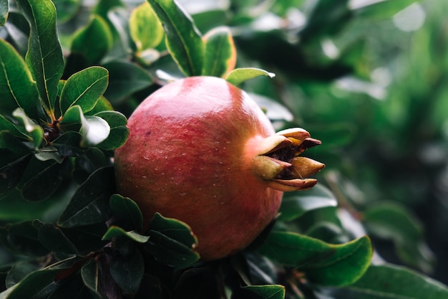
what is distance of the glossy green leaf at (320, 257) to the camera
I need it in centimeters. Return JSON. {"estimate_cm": 37.6}
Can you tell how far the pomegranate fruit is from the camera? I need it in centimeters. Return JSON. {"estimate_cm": 30.6}
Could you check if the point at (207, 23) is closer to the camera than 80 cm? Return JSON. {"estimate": true}
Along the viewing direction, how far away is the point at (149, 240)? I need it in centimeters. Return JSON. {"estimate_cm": 31.6}
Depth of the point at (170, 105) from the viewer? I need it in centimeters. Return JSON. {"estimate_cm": 32.0}
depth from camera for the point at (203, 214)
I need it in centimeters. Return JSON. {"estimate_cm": 30.8}
